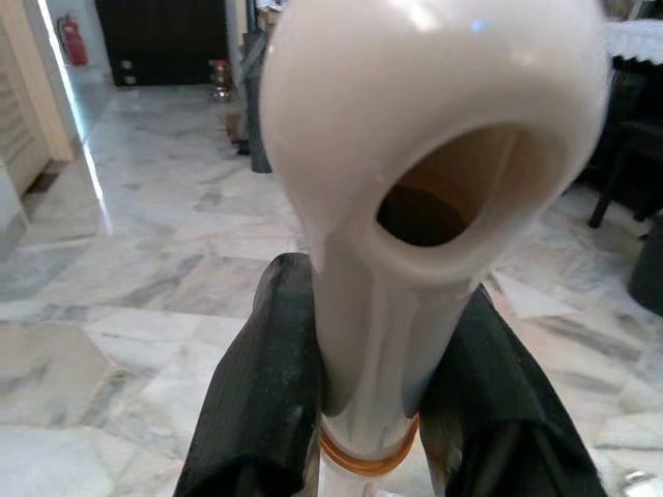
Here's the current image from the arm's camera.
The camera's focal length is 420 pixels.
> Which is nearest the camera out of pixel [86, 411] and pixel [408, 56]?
Pixel [408, 56].
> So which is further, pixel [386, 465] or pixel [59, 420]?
Pixel [59, 420].
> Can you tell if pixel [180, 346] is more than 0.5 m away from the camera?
Yep.
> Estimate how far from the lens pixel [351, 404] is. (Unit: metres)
~0.072 m.
